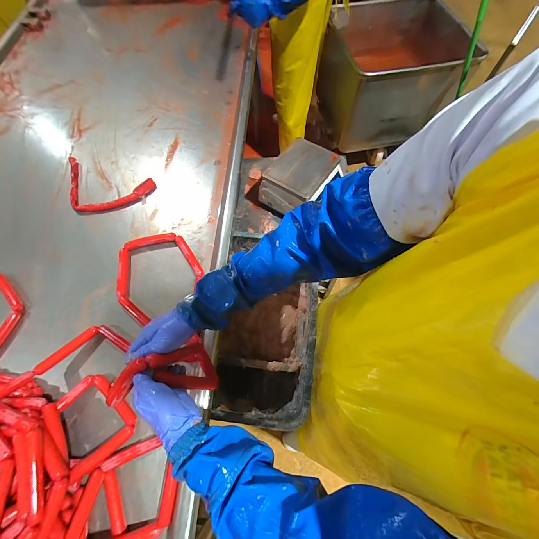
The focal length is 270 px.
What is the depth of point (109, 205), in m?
0.82
